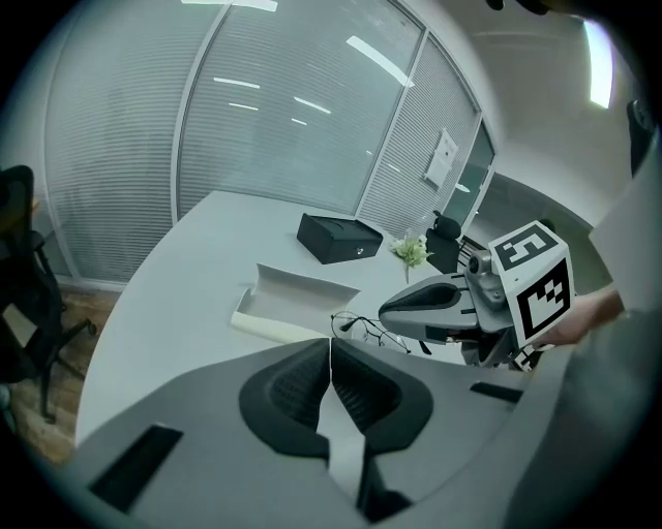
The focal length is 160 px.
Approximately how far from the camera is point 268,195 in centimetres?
80.8

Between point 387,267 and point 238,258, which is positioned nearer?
point 238,258

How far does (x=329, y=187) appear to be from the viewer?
0.935 m

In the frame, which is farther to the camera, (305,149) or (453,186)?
(453,186)

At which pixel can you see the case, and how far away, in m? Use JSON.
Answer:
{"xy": [290, 301], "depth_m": 0.255}

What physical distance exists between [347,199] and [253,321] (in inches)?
40.35

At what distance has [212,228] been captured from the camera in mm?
359

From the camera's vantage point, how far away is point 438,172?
122.7 centimetres

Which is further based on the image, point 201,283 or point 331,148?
point 331,148

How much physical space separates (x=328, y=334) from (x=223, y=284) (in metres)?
0.193

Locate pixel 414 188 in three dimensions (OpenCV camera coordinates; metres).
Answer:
(0.733, -0.675, 1.244)

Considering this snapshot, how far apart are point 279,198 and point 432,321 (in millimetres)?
927

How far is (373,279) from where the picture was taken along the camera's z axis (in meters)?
0.415

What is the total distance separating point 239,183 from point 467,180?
2.627 metres

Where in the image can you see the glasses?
[362, 329]

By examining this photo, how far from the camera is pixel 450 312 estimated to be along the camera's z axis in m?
0.128

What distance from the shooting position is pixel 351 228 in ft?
1.634

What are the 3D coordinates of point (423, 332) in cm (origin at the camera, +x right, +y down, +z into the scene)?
(9.1, 7.0, 13.7)

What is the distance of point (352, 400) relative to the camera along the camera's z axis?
0.081 metres
